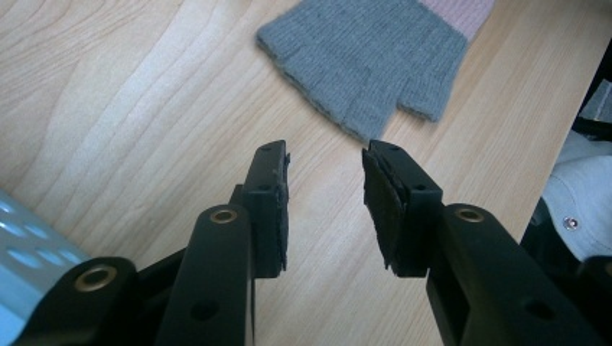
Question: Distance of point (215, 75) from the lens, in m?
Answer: 0.169 metres

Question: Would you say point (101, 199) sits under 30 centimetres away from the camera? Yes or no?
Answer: yes

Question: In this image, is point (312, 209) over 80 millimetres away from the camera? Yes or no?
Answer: yes

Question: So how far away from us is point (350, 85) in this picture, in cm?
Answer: 18.5 centimetres

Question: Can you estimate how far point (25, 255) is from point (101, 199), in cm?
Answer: 5.6 centimetres

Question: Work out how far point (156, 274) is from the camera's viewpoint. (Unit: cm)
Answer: 6.6 centimetres

